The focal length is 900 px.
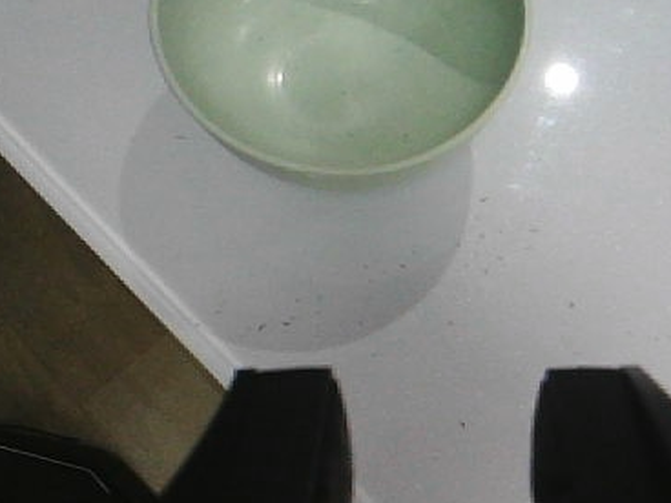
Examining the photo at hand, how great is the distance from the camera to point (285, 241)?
0.348 m

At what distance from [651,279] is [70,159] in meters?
0.232

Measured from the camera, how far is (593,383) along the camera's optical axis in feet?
0.362

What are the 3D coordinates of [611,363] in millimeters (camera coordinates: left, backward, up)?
(-102, -328, -42)

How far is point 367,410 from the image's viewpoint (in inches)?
12.85

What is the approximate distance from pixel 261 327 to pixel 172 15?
0.381 ft

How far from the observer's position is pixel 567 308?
1.105 ft

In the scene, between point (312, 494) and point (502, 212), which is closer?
point (312, 494)

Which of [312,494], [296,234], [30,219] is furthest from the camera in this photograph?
[30,219]

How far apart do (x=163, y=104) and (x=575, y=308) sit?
0.601 feet

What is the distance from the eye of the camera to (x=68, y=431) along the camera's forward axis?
105.1 centimetres

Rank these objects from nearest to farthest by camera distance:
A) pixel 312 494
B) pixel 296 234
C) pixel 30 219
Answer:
pixel 312 494 < pixel 296 234 < pixel 30 219

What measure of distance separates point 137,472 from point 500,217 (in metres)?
0.778

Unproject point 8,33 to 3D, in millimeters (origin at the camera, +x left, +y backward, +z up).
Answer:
(135, -384, 91)

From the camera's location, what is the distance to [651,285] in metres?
0.339

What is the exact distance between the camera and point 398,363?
33.2 centimetres

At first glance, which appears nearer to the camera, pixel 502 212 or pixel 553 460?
pixel 553 460

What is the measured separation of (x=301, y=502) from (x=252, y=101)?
0.275 m

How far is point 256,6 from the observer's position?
0.354 meters

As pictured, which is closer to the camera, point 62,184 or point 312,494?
point 312,494

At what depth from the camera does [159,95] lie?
1.218 feet

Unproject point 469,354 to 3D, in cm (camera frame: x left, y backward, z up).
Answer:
(-5.0, -33.2, -3.8)

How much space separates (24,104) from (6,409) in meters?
0.767
